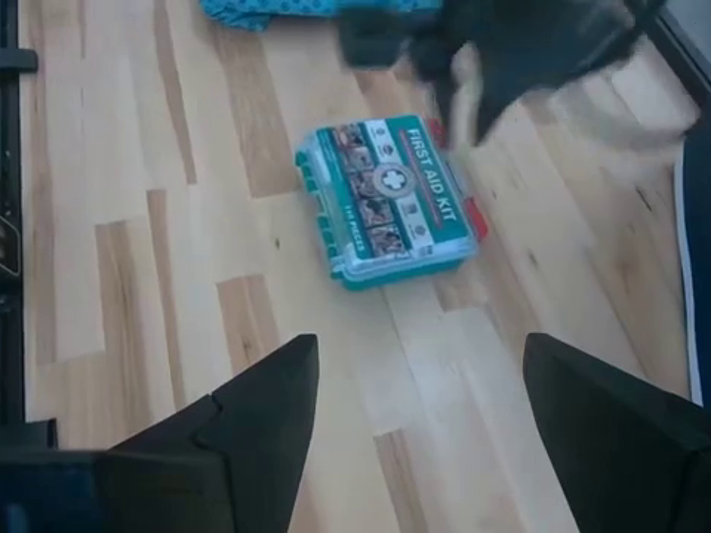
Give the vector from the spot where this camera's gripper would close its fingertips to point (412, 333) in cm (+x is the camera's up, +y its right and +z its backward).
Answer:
(-3.7, 3.3, -29.2)

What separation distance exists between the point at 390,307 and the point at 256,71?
0.290 metres

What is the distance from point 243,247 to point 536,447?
29.0 cm

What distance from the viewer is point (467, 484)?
0.354 m

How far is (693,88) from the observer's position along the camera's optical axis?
1.866 ft

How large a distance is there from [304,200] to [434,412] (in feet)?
0.714

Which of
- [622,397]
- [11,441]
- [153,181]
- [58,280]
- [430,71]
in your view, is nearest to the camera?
[622,397]

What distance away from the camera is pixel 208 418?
6.7cm

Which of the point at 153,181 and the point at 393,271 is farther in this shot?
the point at 153,181

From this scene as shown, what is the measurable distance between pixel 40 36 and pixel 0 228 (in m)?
0.251

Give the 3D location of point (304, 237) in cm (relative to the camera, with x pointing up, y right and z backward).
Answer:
(2.5, -4.5, -42.8)

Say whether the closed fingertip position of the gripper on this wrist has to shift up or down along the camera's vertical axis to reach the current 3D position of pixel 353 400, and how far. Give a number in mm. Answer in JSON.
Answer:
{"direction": "down", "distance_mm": 84}

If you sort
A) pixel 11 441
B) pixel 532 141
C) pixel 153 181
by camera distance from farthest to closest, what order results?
pixel 532 141, pixel 153 181, pixel 11 441

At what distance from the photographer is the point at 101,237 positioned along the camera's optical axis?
1.338 ft

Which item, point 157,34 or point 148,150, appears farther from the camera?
point 157,34

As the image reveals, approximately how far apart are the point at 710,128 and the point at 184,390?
0.504 m

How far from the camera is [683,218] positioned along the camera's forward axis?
1.500 feet

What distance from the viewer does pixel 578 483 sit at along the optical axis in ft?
0.265

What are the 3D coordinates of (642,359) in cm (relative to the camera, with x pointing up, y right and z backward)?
(-8.2, 25.4, -41.2)

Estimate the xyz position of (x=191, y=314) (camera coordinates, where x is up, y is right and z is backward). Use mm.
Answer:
(-38, -129, -387)

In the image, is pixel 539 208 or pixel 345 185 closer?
pixel 345 185

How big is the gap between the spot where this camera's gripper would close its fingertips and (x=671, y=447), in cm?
5.6

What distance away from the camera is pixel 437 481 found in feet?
1.157

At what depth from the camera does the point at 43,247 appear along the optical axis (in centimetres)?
39.8

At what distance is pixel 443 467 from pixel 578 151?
0.359 meters

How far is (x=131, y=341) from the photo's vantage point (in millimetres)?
373

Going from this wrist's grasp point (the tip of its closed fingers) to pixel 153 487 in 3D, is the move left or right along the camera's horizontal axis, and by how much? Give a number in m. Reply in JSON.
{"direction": "left", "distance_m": 0.033}
